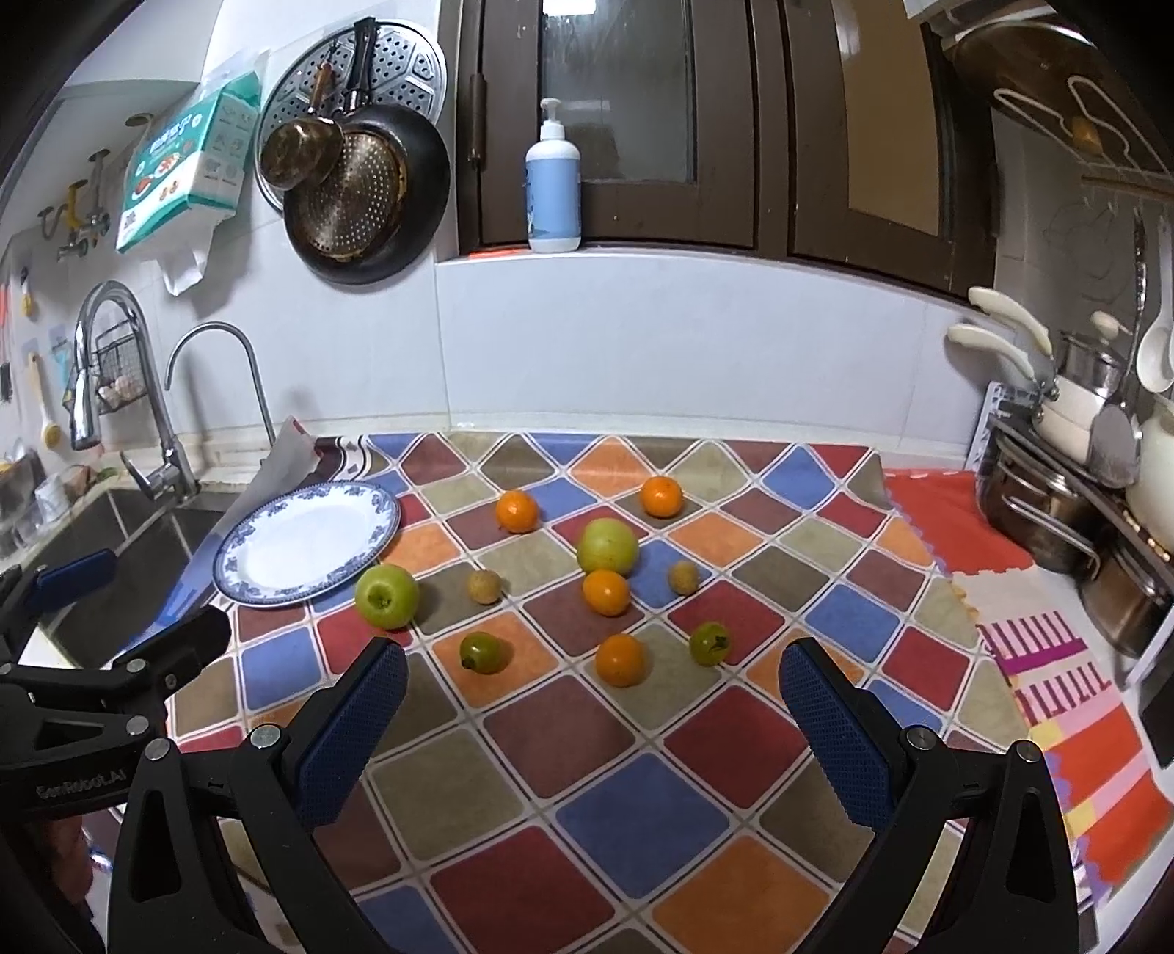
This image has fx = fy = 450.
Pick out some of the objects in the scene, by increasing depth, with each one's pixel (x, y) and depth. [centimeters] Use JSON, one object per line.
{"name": "orange fruit", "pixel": [620, 662], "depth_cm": 27.1}
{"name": "green tomato", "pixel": [480, 652], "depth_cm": 27.7}
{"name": "green tomato", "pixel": [710, 643], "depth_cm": 28.2}
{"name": "green apple", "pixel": [387, 596], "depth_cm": 29.8}
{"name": "orange fruit", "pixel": [606, 592], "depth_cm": 32.4}
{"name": "small brown fruit", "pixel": [483, 586], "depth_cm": 33.5}
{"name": "small brown fruit", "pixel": [683, 576], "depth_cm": 34.6}
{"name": "green apple", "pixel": [610, 544], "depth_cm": 34.7}
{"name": "black frying pan", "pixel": [383, 202], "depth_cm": 36.4}
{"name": "blue and white plate", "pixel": [305, 543], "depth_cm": 40.3}
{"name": "orange fruit", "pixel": [516, 511], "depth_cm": 40.9}
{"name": "orange fruit", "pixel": [660, 496], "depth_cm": 43.4}

